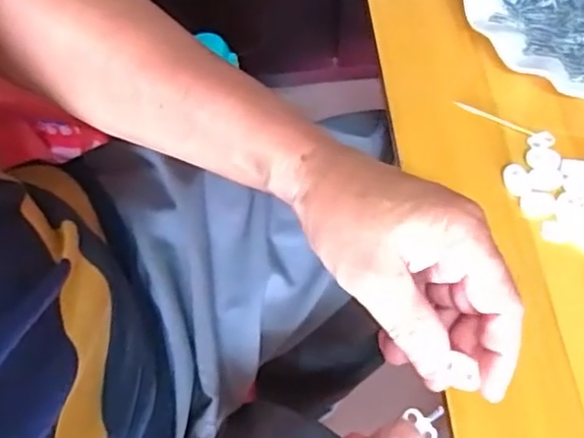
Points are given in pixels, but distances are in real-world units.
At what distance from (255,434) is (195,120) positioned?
245 mm

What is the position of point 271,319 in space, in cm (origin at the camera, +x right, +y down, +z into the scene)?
(-1.4, 7.6, 49.8)

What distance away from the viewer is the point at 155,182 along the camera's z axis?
491 mm

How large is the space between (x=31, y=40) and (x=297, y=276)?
0.246 meters

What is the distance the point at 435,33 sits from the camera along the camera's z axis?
481 millimetres

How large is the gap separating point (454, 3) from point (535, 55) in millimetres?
80

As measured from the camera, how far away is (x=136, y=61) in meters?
0.345

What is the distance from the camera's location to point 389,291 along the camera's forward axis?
0.295 m

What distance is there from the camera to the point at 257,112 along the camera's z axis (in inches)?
12.92

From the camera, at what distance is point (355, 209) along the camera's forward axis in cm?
29.7

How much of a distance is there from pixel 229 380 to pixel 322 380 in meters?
0.187

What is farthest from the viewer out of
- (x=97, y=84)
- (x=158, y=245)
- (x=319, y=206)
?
(x=158, y=245)

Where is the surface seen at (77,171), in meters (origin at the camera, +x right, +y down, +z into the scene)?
(-0.163, -0.037, 0.512)

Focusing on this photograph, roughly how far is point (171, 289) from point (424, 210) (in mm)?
228

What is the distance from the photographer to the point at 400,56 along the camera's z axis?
1.552 feet

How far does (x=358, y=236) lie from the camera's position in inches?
11.63

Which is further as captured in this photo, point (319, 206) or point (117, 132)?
point (117, 132)

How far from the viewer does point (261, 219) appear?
482mm

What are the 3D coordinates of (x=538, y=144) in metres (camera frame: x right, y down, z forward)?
(0.168, -0.051, 0.423)

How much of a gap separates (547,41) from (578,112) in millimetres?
57

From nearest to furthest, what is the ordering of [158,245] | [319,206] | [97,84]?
[319,206]
[97,84]
[158,245]

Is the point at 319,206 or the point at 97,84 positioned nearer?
the point at 319,206
